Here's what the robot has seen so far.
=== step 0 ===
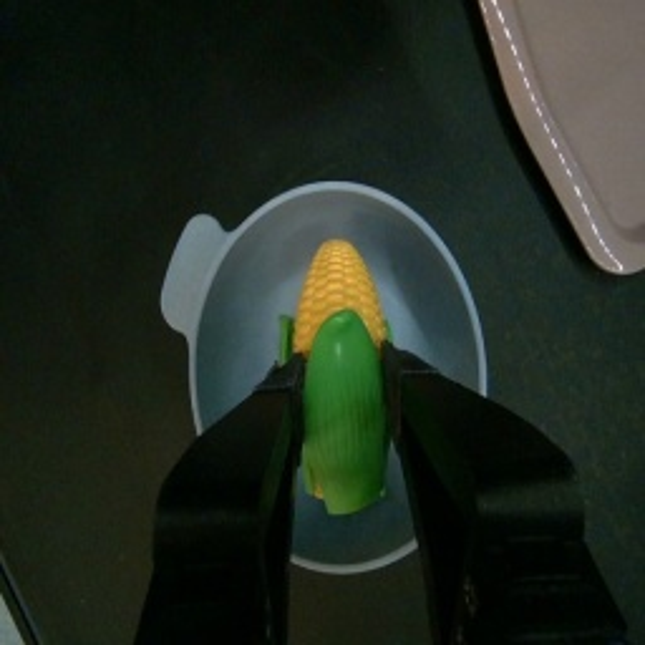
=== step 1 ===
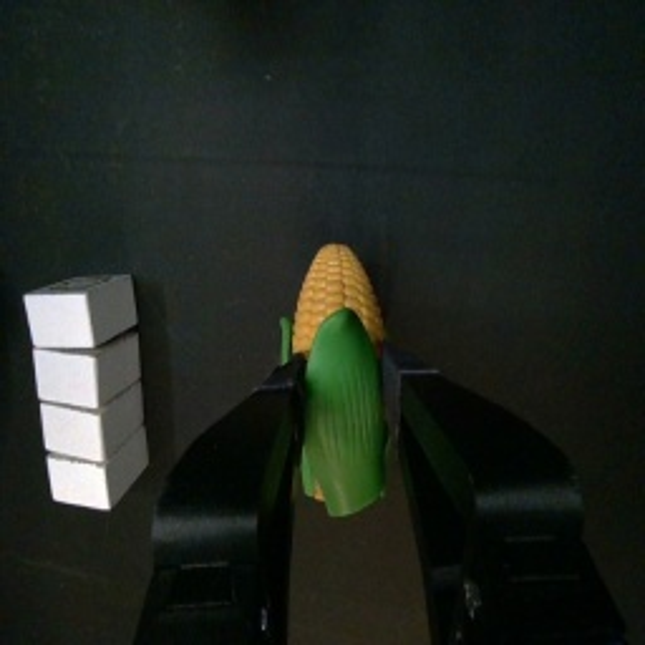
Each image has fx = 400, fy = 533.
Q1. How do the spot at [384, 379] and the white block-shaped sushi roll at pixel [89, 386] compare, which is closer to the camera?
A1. The spot at [384, 379].

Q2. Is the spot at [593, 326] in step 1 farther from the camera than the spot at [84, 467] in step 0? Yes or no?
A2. No.

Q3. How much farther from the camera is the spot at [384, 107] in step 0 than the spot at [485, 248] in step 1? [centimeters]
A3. 3.2 centimeters.

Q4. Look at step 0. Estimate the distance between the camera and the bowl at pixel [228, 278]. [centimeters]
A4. 17.0 centimeters.

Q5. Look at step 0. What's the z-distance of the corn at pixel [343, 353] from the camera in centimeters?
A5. 12.2 centimeters.

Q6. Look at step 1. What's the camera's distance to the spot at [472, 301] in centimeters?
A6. 18.3 centimeters.

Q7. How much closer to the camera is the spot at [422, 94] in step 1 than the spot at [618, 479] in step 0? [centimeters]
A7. 2.6 centimeters.

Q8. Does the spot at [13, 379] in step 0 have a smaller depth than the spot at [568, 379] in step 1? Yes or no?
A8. No.

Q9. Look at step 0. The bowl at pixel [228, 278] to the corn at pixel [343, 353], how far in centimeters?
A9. 7.1 centimeters.

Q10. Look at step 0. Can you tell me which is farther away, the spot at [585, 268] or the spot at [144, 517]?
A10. The spot at [144, 517].

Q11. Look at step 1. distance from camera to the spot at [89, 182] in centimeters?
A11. 21.6 centimeters.

